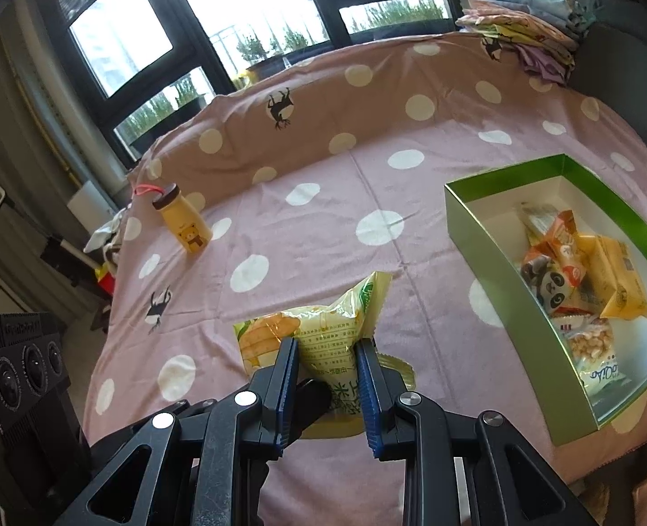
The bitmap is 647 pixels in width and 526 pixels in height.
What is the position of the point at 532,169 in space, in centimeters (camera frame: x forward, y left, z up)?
(25.6, -25.6, 11.9)

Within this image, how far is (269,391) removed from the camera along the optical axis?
0.081 meters

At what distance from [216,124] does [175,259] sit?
1.165 ft

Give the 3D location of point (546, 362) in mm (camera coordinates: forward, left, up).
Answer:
(141, -159, -68)

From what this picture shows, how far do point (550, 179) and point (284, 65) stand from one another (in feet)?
4.258

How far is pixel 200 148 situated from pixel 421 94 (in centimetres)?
54.9

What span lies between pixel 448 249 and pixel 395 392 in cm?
25.6

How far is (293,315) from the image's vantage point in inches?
4.82

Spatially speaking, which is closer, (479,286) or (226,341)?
(479,286)

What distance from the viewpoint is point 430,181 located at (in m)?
0.397

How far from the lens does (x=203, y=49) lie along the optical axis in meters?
0.871

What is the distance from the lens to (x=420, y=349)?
0.234m

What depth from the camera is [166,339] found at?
1.212 ft

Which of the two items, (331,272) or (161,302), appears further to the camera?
(161,302)

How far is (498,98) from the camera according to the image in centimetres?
47.6

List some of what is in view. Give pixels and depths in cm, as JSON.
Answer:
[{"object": "green box", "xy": [475, 236], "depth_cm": 23.1}]

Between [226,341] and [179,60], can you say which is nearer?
[226,341]

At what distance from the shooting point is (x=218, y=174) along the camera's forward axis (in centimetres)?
64.3
